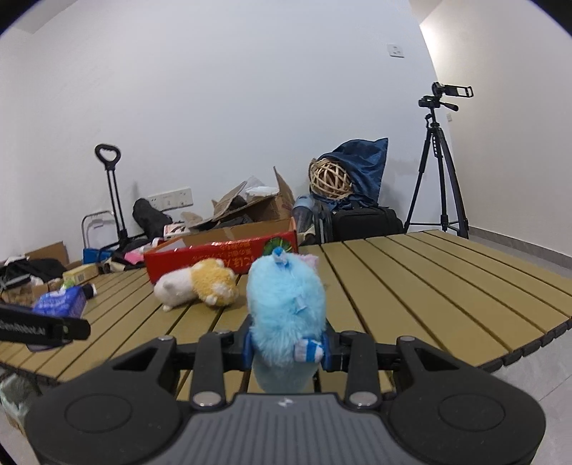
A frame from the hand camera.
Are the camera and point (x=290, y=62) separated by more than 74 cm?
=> yes
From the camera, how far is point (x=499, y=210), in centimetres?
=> 187
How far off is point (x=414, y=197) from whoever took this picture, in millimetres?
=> 1058
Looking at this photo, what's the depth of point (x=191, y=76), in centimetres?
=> 109
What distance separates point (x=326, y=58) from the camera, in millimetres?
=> 1077
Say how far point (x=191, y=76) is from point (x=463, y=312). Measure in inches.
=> 59
